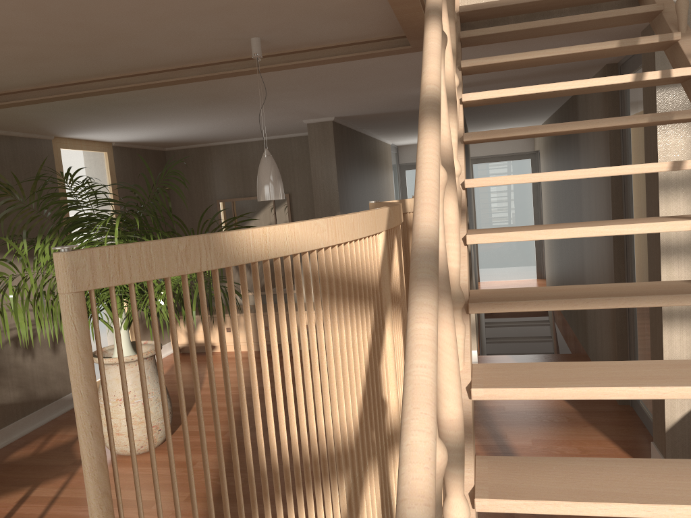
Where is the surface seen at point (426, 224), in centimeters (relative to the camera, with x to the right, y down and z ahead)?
(12, -5, 87)

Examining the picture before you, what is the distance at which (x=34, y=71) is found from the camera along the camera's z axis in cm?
323

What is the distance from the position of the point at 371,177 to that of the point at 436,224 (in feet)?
21.9

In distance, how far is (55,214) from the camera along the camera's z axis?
3911 mm

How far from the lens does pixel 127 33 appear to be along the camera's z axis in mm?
2690

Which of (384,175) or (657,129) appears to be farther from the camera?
(384,175)

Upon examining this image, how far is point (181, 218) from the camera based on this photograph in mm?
7268

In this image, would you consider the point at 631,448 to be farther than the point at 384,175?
No

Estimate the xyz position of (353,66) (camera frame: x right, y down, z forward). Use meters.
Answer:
(0.04, -1.11, 3.44)

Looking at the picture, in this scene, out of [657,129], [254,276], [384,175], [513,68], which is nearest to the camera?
[254,276]

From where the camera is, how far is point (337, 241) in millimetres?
1088

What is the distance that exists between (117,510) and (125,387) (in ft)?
10.2

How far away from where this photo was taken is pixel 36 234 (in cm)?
505

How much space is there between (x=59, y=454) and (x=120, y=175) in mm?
3050

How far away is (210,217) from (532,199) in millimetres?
5401

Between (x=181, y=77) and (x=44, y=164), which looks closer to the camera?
(x=181, y=77)

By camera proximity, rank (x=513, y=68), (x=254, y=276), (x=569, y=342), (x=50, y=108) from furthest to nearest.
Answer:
1. (x=569, y=342)
2. (x=50, y=108)
3. (x=513, y=68)
4. (x=254, y=276)

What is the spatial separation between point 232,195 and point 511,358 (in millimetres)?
3656

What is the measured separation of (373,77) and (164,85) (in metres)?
1.29

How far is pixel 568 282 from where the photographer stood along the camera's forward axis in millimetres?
6584

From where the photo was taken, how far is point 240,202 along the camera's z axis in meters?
7.06

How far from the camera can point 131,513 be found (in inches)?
132

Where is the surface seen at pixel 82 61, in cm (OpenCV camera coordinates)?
(-136, -103, 310)
